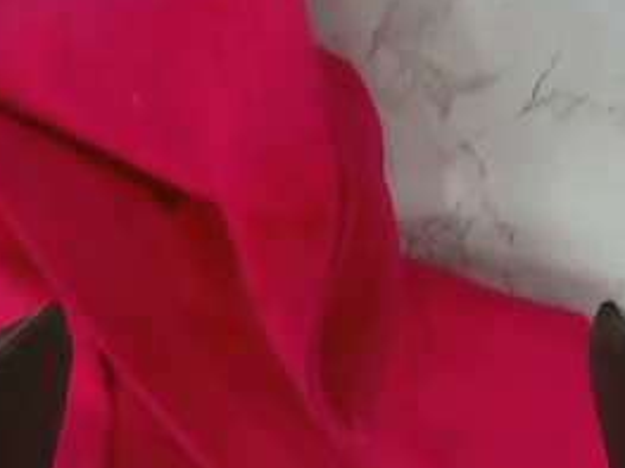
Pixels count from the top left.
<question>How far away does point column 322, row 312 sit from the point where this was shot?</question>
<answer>18.5 cm</answer>
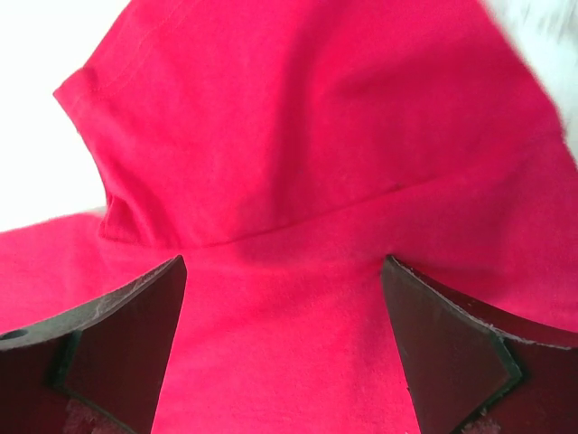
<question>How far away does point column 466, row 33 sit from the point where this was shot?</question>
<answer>13.1 cm</answer>
